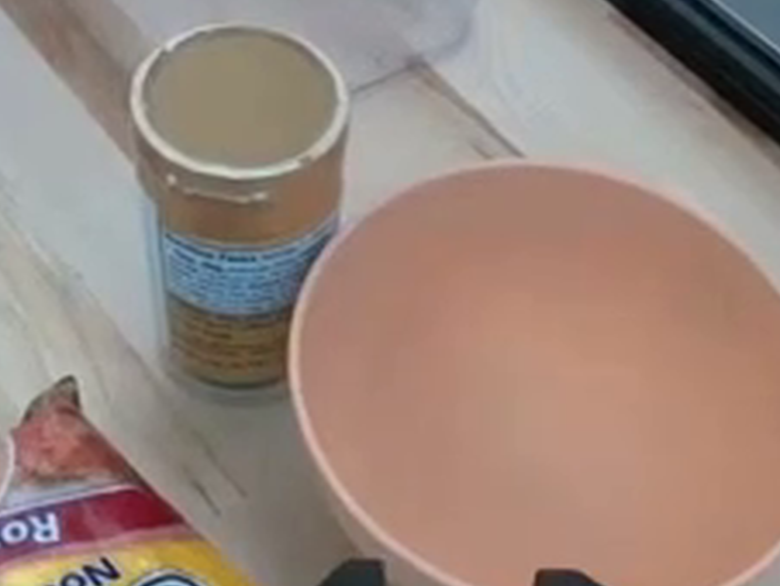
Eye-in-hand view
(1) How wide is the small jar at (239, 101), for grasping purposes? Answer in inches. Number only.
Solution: 1.9
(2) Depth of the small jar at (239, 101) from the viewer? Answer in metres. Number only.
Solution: 0.306
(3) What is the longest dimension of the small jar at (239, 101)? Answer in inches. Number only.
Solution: 4.4
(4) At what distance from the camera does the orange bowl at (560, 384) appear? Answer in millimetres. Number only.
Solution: 370
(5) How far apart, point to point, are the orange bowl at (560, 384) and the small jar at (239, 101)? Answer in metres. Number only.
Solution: 0.140
